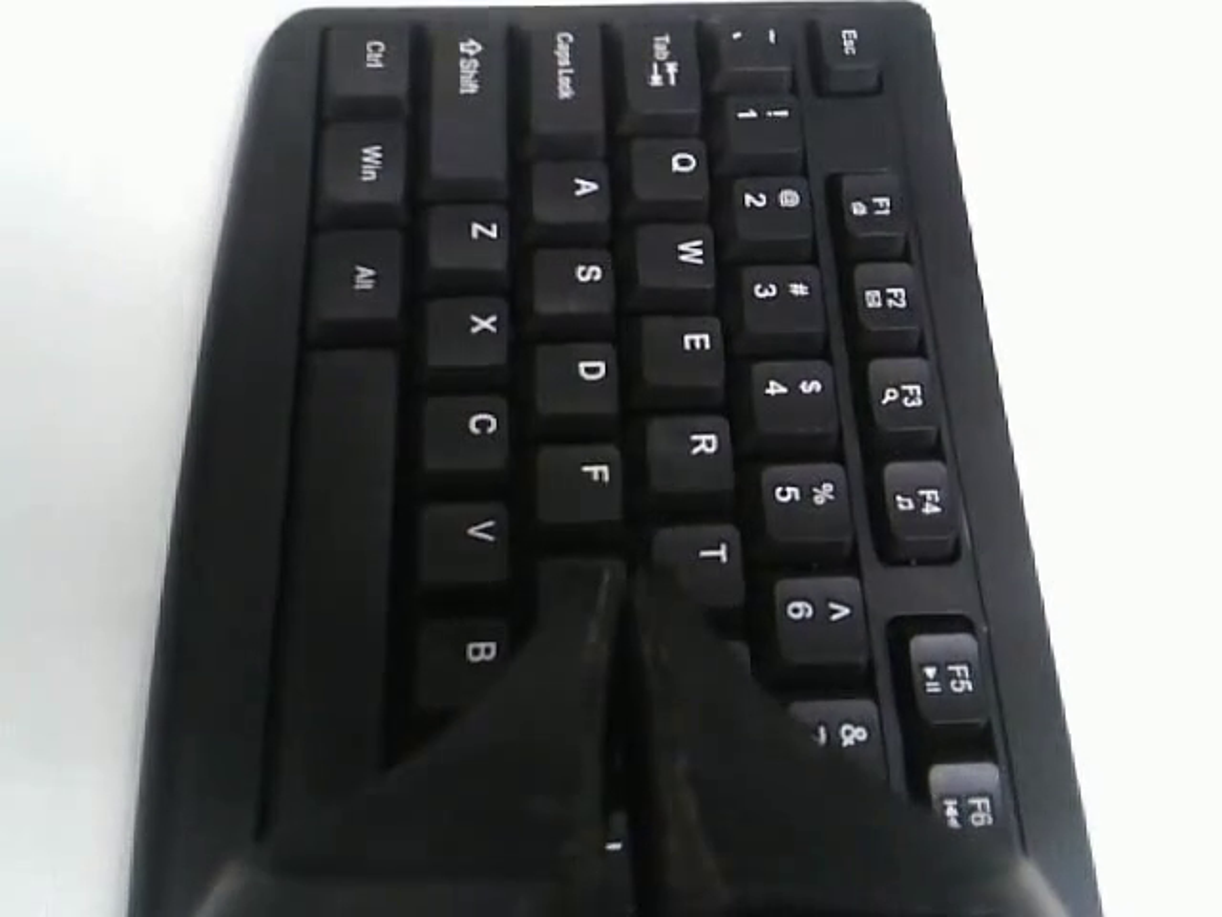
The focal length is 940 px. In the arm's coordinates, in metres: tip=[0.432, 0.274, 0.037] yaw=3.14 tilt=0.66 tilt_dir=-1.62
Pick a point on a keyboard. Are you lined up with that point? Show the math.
Keyboard: pixel (587, 285)
Going straight down, the gripper lands at: (608, 690)
Error right in the image ≈ -0.004 m
Error up in the image ≈ 0.070 m
Image right, in the arm's axes = (cos(yaw), sin(yaw)) = (cos(3.14), sin(3.14)) = (-1.000, 0.002)
Image up, in the arm's axes = (-sin(yaw), cos(yaw)) = (-0.002, -1.000)
Move = error right × image right + error up × image up = -0.004 × (-1.000, 0.002) + 0.070 × (-0.002, -1.000) = (0.004, -0.070) m
Target = tip + move = (0.432, 0.274) + (0.004, -0.070) = (0.436, 0.204) m
Distance to move = √(0.004² + (-0.070)²) = 0.070 m
Lined up (within 0.02 m)? 0.070 ≥ 0.02, so no
